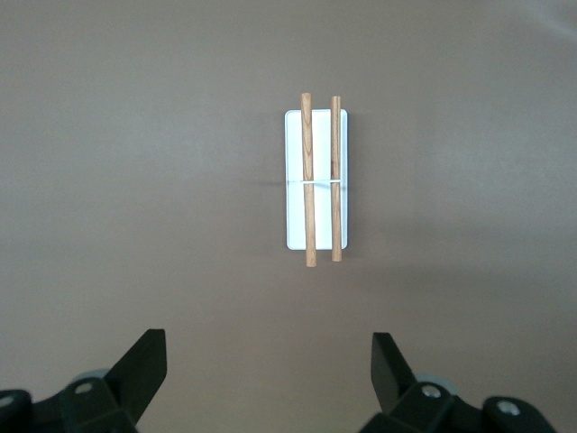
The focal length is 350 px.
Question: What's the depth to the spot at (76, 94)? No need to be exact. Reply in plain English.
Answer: The camera is 613 mm from the spot at (76, 94).

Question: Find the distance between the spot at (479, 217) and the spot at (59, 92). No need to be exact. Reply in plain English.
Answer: About 774 mm.

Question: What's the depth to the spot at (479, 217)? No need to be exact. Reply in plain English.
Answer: 611 mm from the camera.

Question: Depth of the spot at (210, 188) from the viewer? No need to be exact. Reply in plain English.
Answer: I'd say 624 mm.

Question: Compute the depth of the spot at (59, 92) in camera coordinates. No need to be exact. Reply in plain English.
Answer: Roughly 613 mm from the viewpoint.

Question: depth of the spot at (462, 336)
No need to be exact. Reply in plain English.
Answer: Close to 636 mm.

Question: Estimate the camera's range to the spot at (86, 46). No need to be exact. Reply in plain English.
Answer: 603 mm or so.

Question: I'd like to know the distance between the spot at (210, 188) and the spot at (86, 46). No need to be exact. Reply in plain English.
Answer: It comes to 326 mm.

